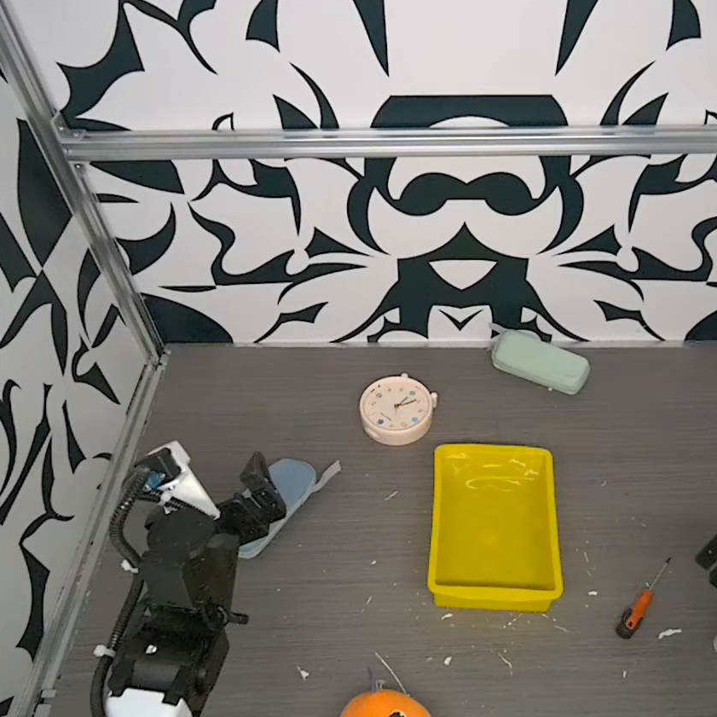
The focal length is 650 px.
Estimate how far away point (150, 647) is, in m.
0.57
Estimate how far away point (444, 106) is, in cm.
93.5
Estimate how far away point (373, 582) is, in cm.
93.8
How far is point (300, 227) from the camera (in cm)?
108.7
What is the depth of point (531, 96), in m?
0.92
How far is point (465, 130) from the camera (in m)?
0.96
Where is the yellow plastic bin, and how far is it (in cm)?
(494, 532), 99.4 cm
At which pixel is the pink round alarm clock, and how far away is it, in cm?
(397, 410), 110.2 cm
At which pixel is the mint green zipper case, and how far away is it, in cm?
(563, 370), 117.4 cm
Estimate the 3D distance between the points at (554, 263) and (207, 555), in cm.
80.7
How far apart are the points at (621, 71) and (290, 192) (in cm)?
52.4
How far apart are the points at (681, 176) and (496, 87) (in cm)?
32.9
